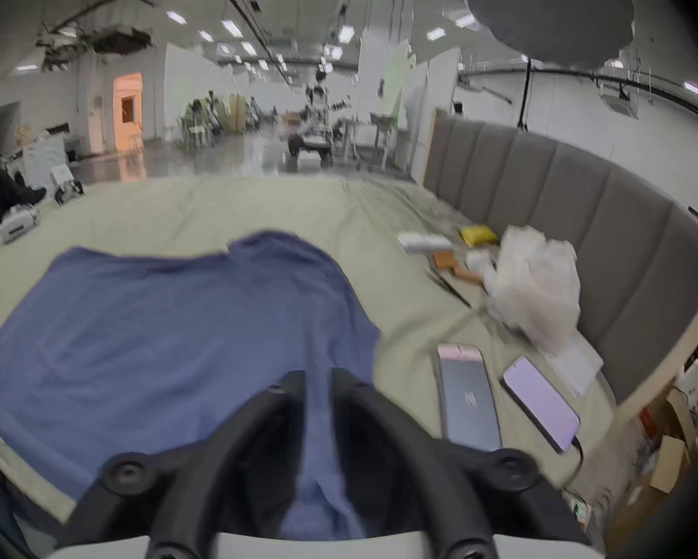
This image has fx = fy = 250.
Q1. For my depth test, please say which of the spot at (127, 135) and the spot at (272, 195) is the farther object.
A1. the spot at (127, 135)

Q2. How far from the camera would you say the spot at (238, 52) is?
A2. about 4.202 metres

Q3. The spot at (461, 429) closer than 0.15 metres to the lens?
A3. no

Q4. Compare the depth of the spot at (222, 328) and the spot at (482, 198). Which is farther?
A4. the spot at (482, 198)

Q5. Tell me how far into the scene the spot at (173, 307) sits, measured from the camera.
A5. about 0.309 metres

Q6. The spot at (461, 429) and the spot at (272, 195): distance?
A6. about 0.756 metres

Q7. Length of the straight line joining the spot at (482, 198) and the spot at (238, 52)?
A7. about 7.405 metres

